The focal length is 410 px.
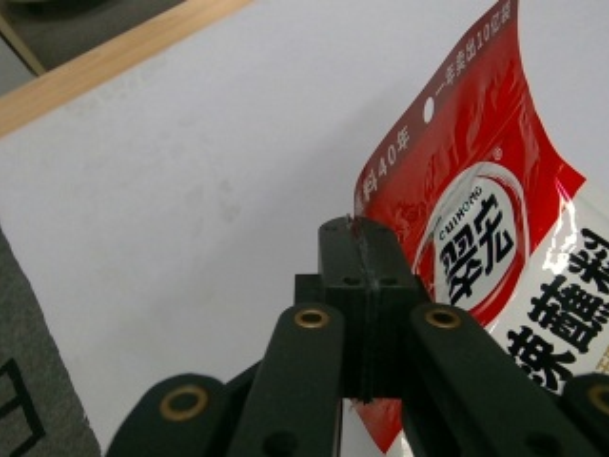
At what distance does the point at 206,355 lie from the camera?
0.707ft

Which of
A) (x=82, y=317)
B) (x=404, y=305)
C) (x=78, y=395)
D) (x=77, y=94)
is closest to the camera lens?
(x=404, y=305)

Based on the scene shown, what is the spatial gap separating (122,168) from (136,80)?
93 millimetres

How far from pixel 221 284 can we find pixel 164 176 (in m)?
0.095

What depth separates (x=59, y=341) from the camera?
22.9cm

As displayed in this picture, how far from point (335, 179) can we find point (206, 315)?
0.113 metres

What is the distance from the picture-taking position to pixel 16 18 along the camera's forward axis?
156.8 centimetres

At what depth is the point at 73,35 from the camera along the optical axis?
147.0 cm

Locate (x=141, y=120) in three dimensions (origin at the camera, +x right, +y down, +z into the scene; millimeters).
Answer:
(-123, -81, 313)

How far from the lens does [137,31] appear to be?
1.335ft

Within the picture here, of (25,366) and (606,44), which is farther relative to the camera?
(25,366)

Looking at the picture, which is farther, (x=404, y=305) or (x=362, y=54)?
(x=362, y=54)

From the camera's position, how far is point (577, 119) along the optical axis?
0.265 meters

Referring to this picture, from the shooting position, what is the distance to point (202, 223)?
10.16 inches

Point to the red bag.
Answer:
(518,237)

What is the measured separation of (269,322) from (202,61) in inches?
9.12

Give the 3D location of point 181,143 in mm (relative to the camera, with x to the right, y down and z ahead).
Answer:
(-87, -60, 295)

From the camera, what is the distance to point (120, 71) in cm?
35.2
